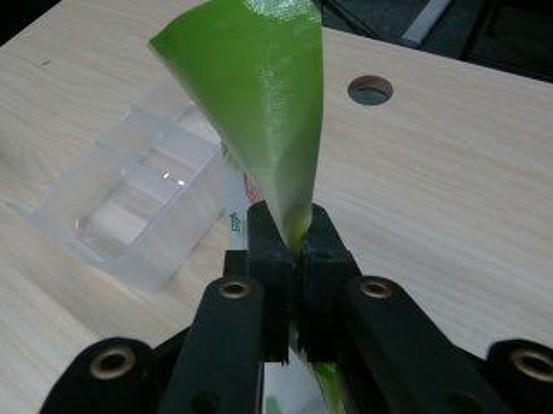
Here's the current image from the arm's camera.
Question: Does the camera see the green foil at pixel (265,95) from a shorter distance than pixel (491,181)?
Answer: yep

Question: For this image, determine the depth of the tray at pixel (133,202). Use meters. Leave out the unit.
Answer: 0.378

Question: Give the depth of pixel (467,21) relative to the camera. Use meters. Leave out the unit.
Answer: 1.387

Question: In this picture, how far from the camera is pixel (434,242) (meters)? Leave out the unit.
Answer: 0.331

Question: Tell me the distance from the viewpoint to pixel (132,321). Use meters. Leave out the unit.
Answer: 0.316

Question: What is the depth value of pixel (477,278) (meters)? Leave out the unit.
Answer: 0.313

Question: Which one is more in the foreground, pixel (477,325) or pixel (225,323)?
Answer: pixel (225,323)

